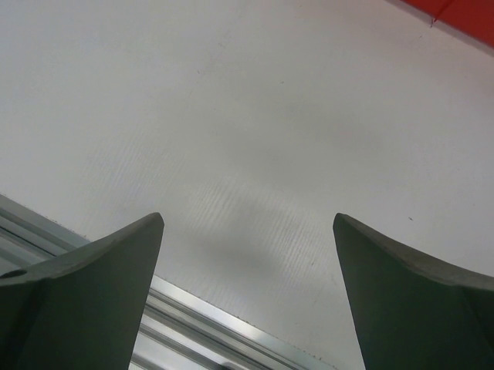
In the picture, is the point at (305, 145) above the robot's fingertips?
yes

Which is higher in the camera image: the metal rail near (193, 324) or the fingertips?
the fingertips

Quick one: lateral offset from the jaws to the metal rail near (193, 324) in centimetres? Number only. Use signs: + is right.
-5.6

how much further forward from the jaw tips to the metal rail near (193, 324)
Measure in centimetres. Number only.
0.9

